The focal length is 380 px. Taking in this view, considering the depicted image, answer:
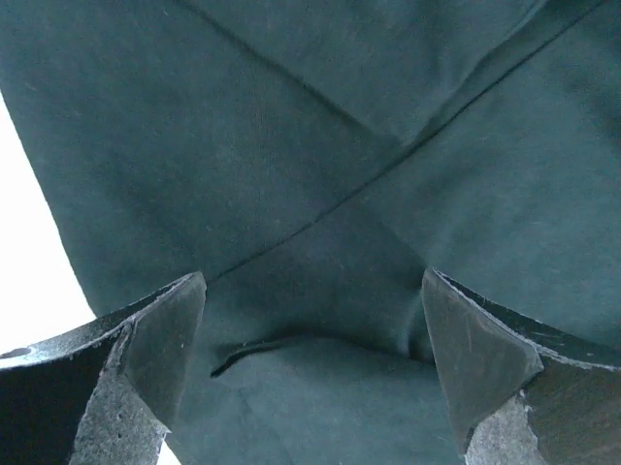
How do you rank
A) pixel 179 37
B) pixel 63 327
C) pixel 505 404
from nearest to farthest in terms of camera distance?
pixel 505 404 → pixel 179 37 → pixel 63 327

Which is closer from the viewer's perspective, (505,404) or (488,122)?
(505,404)

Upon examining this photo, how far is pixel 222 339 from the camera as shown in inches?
6.74

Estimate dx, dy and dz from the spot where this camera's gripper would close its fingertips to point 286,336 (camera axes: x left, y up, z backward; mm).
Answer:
(11, -28, -21)

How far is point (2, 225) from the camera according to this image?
15.4 centimetres

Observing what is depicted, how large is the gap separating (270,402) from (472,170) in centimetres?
13.7

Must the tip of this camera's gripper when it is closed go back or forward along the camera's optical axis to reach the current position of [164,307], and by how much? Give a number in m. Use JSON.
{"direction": "back", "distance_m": 0.039}

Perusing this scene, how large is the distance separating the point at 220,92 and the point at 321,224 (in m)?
0.06

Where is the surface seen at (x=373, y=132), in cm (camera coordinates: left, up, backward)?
(-2.1, 3.7, -13.9)

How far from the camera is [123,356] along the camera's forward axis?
0.283 feet

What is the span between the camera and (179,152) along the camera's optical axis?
0.478 feet

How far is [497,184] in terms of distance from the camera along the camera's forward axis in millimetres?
144

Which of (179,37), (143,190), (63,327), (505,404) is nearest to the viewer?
(505,404)

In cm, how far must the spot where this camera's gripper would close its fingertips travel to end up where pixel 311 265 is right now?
1.2

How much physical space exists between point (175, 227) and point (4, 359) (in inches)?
3.58

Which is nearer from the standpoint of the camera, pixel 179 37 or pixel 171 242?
pixel 179 37

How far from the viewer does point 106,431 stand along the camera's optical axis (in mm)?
79

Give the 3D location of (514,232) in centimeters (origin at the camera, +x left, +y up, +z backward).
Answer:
(-8.0, 0.1, -15.2)

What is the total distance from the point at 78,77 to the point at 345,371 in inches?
6.21

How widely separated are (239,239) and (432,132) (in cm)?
8.6

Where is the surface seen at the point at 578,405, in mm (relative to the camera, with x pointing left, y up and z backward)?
(-42, -28, -60)

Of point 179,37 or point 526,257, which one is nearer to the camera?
point 179,37

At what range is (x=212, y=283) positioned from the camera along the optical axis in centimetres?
16.5

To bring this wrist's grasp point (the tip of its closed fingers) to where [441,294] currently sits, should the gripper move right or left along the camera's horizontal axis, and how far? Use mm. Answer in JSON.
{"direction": "right", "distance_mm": 44}

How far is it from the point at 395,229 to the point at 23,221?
0.15m

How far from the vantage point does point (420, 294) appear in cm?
16.1

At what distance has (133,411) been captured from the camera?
0.299ft
